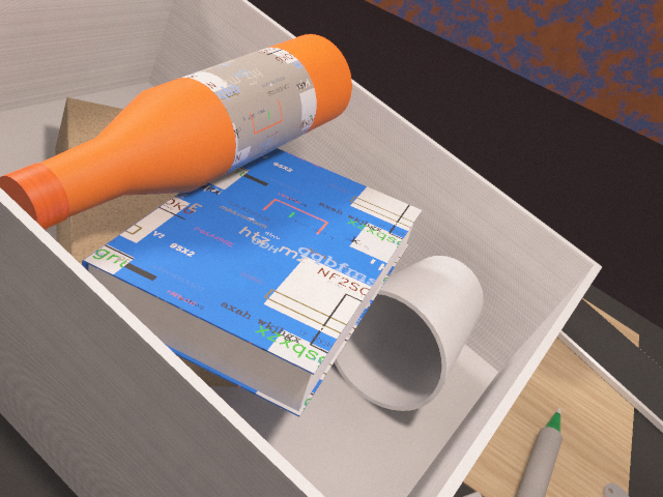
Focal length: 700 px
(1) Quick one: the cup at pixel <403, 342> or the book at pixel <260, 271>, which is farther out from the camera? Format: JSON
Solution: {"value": "cup"}
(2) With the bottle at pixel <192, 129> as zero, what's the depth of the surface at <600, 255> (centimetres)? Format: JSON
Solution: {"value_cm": 202.7}
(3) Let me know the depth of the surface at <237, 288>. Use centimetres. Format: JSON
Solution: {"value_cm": 34.2}
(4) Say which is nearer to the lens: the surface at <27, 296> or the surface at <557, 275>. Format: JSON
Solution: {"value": "surface at <27, 296>"}
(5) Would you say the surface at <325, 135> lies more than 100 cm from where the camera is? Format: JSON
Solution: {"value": false}
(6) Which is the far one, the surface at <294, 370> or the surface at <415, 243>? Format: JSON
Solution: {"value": "surface at <415, 243>"}
